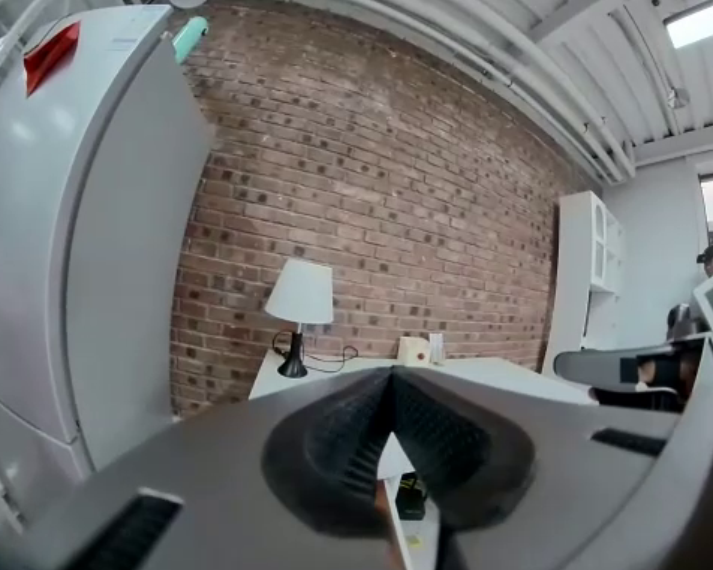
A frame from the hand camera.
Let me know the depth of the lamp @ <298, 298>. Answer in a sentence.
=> The estimated depth of the lamp @ <298, 298> from the camera is 24.7 inches.
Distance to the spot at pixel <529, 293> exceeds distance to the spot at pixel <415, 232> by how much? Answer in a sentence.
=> The spot at pixel <529, 293> sits deeper in the scene than the spot at pixel <415, 232>, by 9.7 inches.
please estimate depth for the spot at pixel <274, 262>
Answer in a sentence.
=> In camera coordinates, the spot at pixel <274, 262> has a depth of 33.3 inches.
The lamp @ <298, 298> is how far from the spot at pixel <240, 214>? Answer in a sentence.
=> The distance from the spot at pixel <240, 214> to the lamp @ <298, 298> is 17.4 inches.
